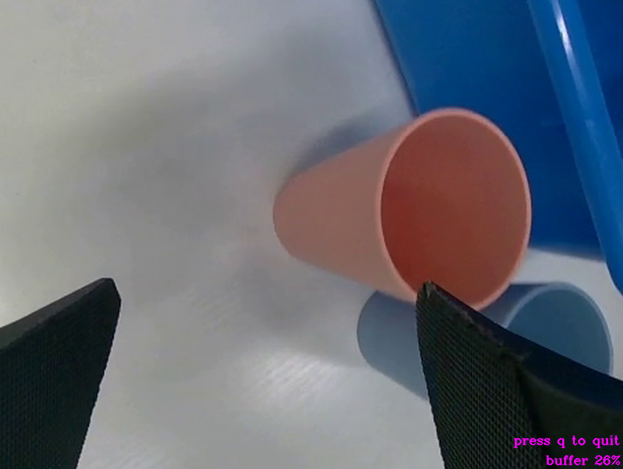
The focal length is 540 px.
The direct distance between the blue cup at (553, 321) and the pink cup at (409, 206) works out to 0.10 meters.
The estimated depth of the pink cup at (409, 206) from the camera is 0.29 meters.
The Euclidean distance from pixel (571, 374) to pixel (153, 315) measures 0.25 meters.
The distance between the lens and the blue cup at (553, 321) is 0.29 meters.
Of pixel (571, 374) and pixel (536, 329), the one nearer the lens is pixel (571, 374).
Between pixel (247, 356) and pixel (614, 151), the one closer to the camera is pixel (614, 151).
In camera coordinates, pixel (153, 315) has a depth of 0.29 meters.
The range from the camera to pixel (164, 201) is 0.30 meters.
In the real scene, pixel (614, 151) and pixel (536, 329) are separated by 0.10 meters, point to point.
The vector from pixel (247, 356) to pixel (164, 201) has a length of 0.10 meters.
